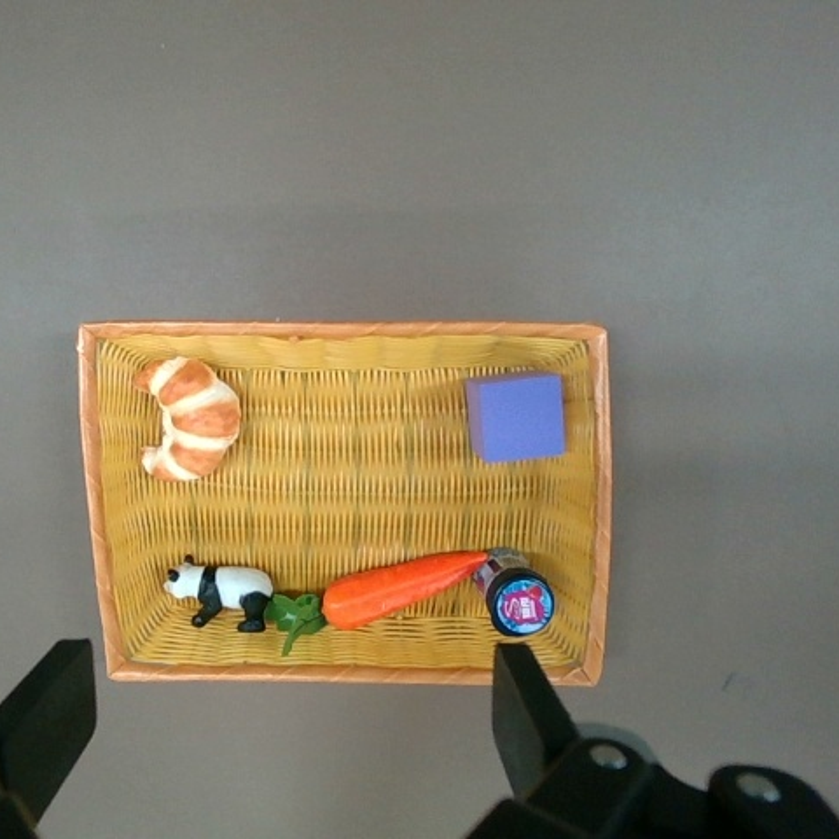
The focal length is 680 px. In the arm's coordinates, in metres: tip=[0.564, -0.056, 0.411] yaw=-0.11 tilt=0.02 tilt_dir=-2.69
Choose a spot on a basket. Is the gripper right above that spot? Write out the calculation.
Basket: pixel (352, 471)
Spot straight below the gripper: (333, 452)
Offset right in the picture ≈ 0.016 m
Offset up in the picture ≈ -0.016 m
Picture right, in the arm's axes = (cos(yaw), sin(yaw)) = (cos(-0.11), sin(-0.11)) = (0.994, -0.110)
Picture up, in the arm's axes = (-sin(yaw), cos(yaw)) = (0.110, 0.994)
Move = offset right × picture right + offset up × picture up = 0.016 × (0.994, -0.110) + (-0.016) × (0.110, 0.994) = (0.014, -0.018) m
Target = tip + move = (0.564, -0.056) + (0.014, -0.018) = (0.578, -0.074) m
Length of the move = √(0.014² + (-0.018)²) = 0.023 m
Lined up (within 0.02 m)? 0.023 ≥ 0.02, so no
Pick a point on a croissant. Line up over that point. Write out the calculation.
Croissant: pixel (200, 406)
Spot straight below the gripper: (333, 452)
Offset right in the picture ≈ -0.100 m
Offset up in the picture ≈ 0.044 m
Picture right, in the arm's axes = (cos(yaw), sin(yaw)) = (cos(-0.11), sin(-0.11)) = (0.994, -0.110)
Picture up, in the arm's axes = (-sin(yaw), cos(yaw)) = (0.110, 0.994)
Move = offset right × picture right + offset up × picture up = -0.100 × (0.994, -0.110) + 0.044 × (0.110, 0.994) = (-0.095, 0.055) m
Target = tip + move = (0.564, -0.056) + (-0.095, 0.055) = (0.469, -0.001) m
Length of the move = √((-0.095)² + 0.055²) = 0.110 m
Lined up to begin with (within 0.02 m)? 0.110 ≥ 0.02, so no
